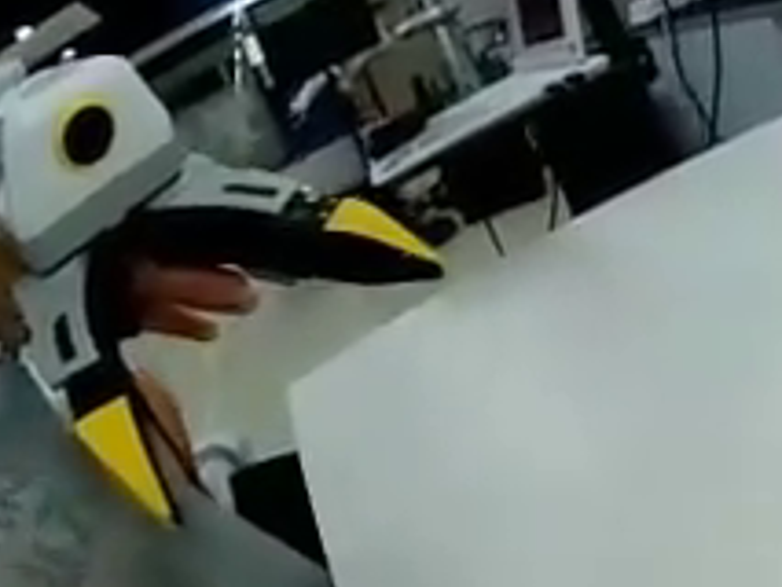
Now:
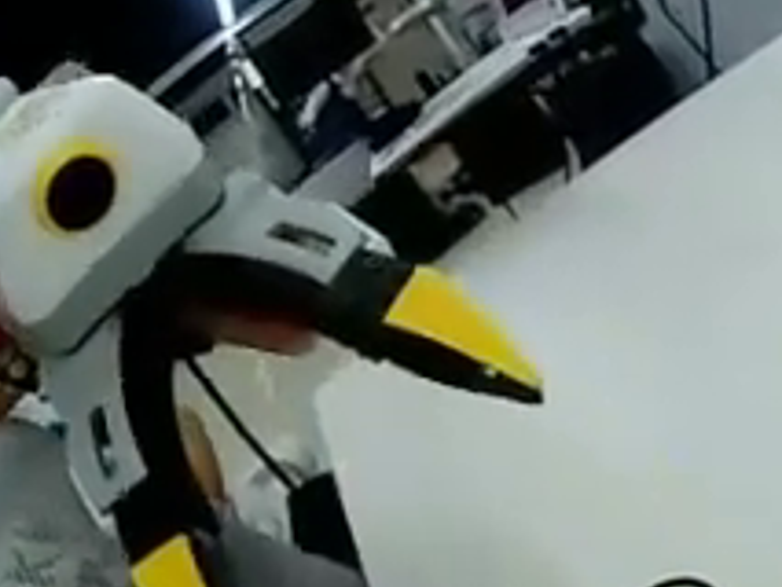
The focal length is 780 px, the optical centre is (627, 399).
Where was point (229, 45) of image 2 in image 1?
[235, 18]
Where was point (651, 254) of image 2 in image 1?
[638, 309]
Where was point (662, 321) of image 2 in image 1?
[643, 375]
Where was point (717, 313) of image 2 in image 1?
[697, 377]
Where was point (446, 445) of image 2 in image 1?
[420, 459]
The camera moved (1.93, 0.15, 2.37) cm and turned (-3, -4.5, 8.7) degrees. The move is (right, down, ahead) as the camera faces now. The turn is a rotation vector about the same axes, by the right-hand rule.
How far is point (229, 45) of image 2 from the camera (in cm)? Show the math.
In image 1: (235, 18)
Lens distortion: too large to triangulate
Depth ≈ 448.5 cm
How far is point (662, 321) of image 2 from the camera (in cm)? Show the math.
In image 1: (643, 375)
Lens distortion: small
With the camera's turn undone = (643, 375) rotated by (3, 4.5, -8.7) degrees = (697, 327)
Parallax in x = 697 - 662 = 35 px
Pixels from centre = 697 - 627 = 70 px
Depth = (focal length × move right - pixels from centre × move ahead) / parallax = (780 × 1.93 - 70 × 2.37) / 35 = (1505.4 - 165.9) / 35 = 1339.5 / 35 = 38.3 cm
